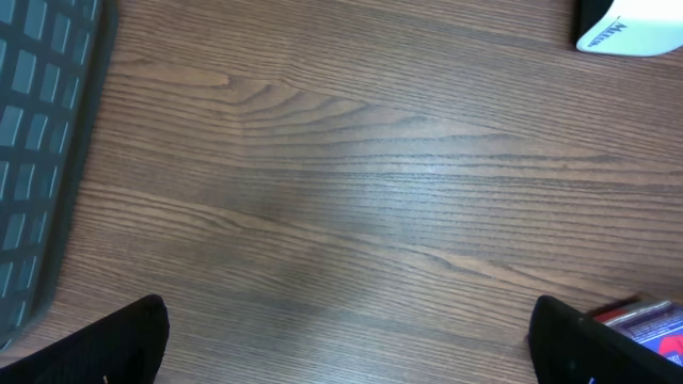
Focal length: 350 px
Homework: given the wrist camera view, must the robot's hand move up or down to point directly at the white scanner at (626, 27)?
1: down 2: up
2
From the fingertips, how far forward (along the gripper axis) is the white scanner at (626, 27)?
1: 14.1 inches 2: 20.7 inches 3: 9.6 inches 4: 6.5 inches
3
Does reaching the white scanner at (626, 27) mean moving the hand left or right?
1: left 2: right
2
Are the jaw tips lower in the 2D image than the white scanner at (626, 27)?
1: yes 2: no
1
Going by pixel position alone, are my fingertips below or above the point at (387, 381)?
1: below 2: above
2
